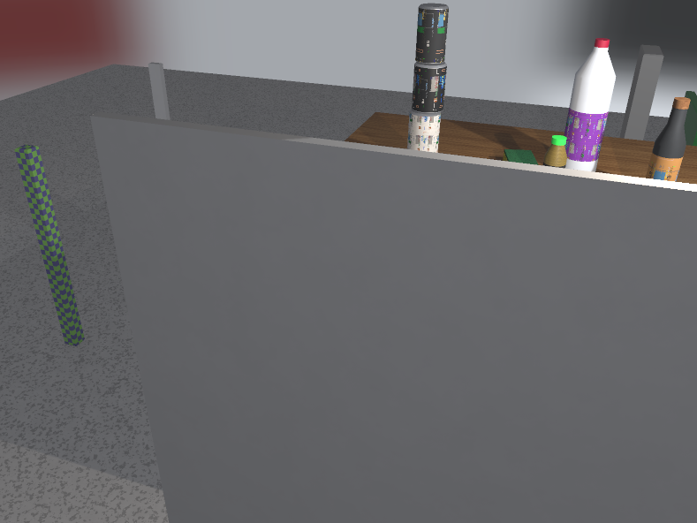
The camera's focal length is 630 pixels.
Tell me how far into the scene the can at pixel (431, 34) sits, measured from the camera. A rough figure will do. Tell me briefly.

Roughly 1.4 meters.

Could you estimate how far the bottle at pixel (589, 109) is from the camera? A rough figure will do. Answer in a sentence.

That's 1.4 meters.

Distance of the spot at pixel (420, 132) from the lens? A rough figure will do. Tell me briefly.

Maybe 1.5 meters.

